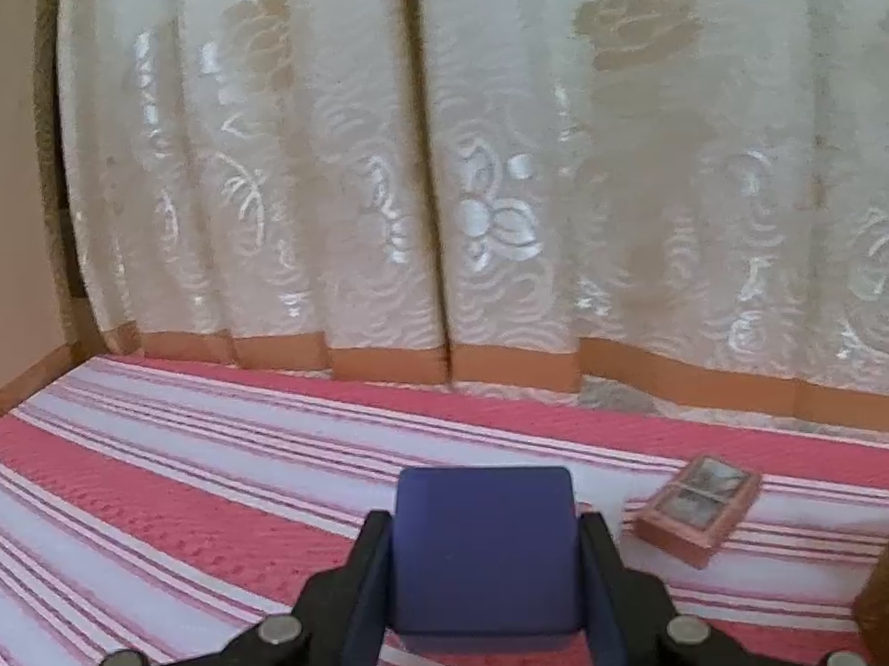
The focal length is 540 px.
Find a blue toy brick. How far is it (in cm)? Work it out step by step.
Location: (481, 542)
Opposite edges: (391, 559), (578, 559)
Apparent size = 578 - 391 = 187 px
Actual size ≈ 3.7 cm
Depth = focal length × actual size / apparent size = 540 × 3.7 / 187 = 10.7 cm
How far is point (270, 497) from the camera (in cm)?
27.9
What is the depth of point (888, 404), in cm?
31.1
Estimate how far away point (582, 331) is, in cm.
37.4
